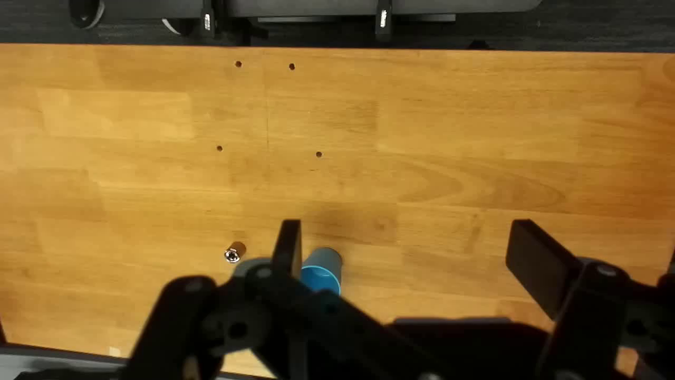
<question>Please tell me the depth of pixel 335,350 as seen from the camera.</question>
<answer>3.2 in</answer>
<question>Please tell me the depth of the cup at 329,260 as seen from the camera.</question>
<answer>23.6 in</answer>
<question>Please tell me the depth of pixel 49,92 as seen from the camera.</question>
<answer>24.9 in</answer>
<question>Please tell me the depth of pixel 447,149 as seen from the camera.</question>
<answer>21.8 in</answer>
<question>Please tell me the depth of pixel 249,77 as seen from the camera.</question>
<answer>22.4 in</answer>
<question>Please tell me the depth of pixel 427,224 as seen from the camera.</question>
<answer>23.4 in</answer>
